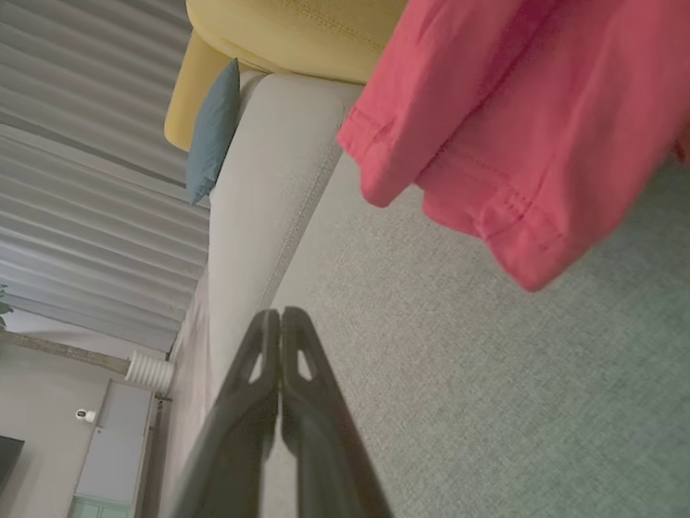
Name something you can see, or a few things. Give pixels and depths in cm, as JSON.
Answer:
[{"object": "red hem", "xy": [530, 234], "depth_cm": 13.3}]

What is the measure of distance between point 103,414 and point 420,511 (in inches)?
123.66

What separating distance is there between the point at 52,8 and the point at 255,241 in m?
3.48

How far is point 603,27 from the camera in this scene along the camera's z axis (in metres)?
0.12

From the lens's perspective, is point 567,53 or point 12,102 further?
point 12,102

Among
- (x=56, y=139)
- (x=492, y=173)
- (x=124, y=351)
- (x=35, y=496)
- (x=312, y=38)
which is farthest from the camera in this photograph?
(x=124, y=351)

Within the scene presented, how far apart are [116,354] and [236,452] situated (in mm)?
4291

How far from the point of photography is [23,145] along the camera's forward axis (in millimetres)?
3268

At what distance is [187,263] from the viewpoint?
3.98m

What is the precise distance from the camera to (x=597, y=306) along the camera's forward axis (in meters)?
0.16

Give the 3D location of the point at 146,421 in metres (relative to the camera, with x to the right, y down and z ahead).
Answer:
(-1.342, 1.105, 2.886)

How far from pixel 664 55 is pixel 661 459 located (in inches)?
4.06

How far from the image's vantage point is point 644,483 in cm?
13.4

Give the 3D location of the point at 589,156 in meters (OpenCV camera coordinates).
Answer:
(0.058, -0.024, 0.120)

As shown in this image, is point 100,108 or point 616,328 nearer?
point 616,328

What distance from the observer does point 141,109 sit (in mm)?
3443

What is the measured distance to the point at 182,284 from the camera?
404.4 centimetres

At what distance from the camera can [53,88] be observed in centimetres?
321.0
